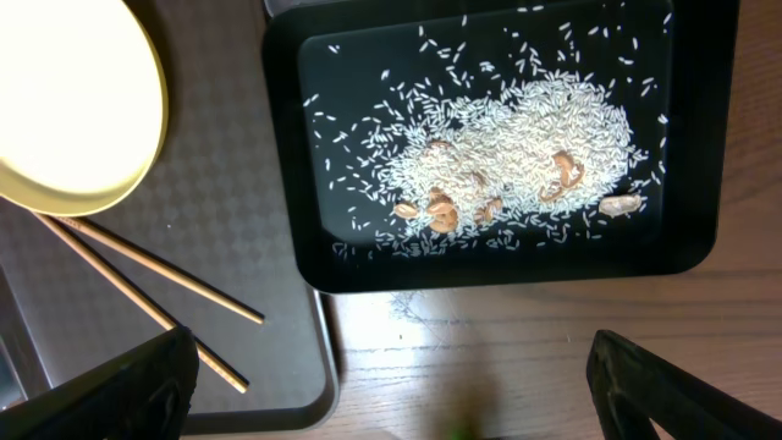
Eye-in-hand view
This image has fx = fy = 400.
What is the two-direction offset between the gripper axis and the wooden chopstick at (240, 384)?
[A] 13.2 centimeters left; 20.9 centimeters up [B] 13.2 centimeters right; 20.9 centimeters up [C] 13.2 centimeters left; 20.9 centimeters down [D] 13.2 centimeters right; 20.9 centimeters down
[C]
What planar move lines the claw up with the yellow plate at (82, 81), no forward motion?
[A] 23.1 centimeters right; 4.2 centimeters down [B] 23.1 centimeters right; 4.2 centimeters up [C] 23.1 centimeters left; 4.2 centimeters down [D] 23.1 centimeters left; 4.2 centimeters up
[D]
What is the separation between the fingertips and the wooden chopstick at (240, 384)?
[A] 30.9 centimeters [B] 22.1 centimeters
[A]
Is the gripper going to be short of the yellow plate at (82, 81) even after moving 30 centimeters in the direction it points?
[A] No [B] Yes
[A]
